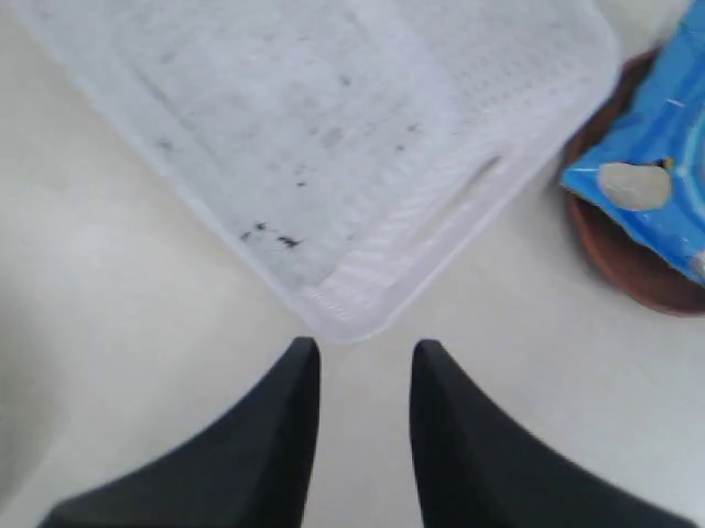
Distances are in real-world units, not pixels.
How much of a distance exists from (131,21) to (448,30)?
149 millimetres

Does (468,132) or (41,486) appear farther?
(468,132)

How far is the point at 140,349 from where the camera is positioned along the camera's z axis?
0.764 feet

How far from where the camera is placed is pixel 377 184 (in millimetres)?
264

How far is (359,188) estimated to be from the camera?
0.261 metres

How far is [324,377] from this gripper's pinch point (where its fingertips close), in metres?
0.138

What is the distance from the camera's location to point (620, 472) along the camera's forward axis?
29.6 centimetres

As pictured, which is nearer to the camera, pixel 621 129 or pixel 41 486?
pixel 41 486

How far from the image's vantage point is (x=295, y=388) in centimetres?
9.4

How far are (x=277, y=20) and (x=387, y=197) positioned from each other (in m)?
0.097

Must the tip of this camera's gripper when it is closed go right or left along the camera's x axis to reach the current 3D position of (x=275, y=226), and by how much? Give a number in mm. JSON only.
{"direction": "left", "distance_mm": 36}

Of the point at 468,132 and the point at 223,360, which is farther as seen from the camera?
the point at 468,132

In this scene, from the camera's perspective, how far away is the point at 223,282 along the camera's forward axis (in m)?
0.242

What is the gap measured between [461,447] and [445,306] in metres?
0.198

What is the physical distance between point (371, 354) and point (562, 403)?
0.109 meters

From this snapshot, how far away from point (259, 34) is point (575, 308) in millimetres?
213

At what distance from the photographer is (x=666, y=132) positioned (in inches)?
10.42

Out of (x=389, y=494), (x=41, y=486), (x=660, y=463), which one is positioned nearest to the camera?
(x=41, y=486)

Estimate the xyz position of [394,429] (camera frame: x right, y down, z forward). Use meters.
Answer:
(0.021, 0.090, 0.262)

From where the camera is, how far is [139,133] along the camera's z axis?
235mm

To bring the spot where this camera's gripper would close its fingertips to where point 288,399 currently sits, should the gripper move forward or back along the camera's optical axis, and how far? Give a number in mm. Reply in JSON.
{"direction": "back", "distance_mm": 31}

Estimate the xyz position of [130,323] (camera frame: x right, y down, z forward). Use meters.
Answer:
(-0.094, 0.034, 0.232)

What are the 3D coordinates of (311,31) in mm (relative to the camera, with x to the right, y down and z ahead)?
(-19, -100, 257)

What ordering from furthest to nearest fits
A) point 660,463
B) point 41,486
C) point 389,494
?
point 660,463 → point 389,494 → point 41,486

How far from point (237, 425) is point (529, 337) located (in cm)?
23.2

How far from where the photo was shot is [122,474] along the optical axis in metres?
0.229

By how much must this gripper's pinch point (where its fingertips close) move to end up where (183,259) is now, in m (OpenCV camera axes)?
(-0.075, -0.027, 0.118)
